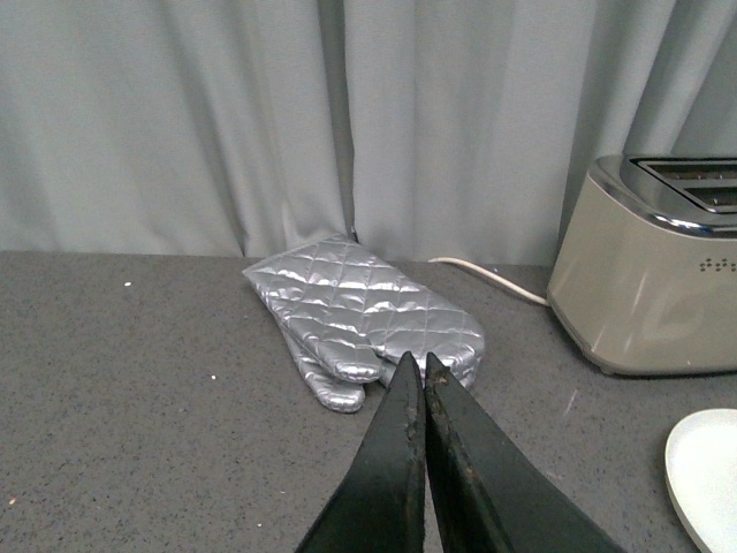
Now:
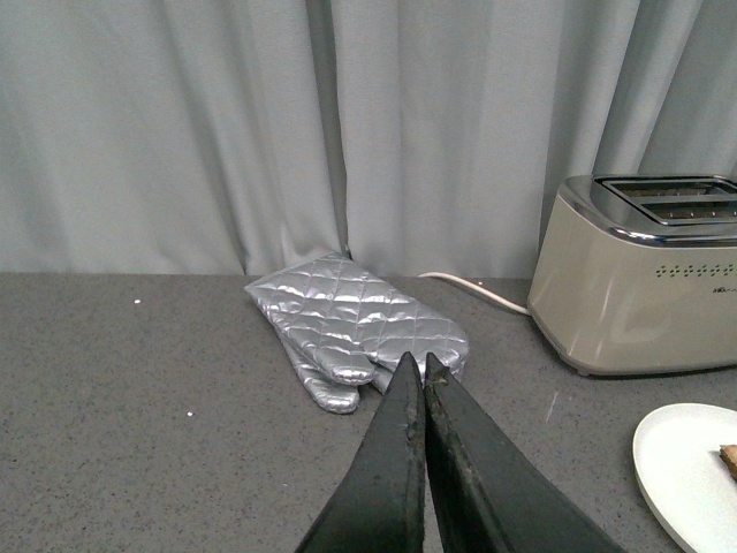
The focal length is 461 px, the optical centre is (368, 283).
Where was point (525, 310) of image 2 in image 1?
[544, 300]
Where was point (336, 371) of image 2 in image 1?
[340, 367]
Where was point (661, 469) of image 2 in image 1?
[696, 482]
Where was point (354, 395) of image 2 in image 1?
[359, 393]
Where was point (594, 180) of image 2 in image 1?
[629, 160]
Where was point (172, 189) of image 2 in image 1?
[164, 163]
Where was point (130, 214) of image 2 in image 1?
[120, 190]
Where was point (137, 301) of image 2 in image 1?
[128, 283]
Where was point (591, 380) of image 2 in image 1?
[616, 380]
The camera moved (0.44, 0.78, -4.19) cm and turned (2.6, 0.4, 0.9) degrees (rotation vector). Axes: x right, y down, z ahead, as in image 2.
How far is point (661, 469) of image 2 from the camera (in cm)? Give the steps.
In image 1: (696, 482)
Lens distortion: small
With the camera's turn undone = (696, 482) rotated by (-2.6, -0.4, -0.9) degrees = (701, 501)
Disparity in x = 701 - 661 = 40 px
Pixels from centre = 701 - 368 = 333 px
Depth = (focal length × move right - pixels from centre × move ahead) / disparity = (461 × 0.44 - 333 × (-4.19)) / 40 = (202.84 - (-1395.27)) / 40 = 1598.11 / 40 = 40.0 cm
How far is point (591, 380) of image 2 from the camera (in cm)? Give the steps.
In image 1: (616, 380)
Lens distortion: small
With the camera's turn undone = (616, 380) rotated by (-2.6, -0.4, -0.9) degrees = (616, 398)
Disparity in x = 616 - 591 = 25 px
Pixels from centre = 616 - 368 = 248 px
Depth = (focal length × move right - pixels from centre × move ahead) / disparity = (461 × 0.44 - 248 × (-4.19)) / 25 = (202.84 - (-1039.12)) / 25 = 1241.96 / 25 = 49.7 cm
